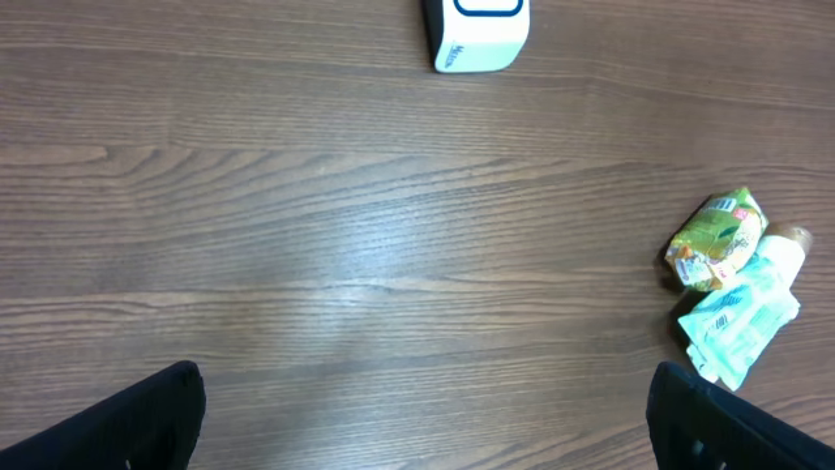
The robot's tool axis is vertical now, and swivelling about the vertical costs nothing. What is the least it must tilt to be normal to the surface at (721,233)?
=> 54 degrees
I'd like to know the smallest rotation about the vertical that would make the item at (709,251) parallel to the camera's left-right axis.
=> 41 degrees
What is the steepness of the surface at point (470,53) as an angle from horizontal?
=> 83 degrees
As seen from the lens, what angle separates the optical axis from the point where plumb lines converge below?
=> 17 degrees
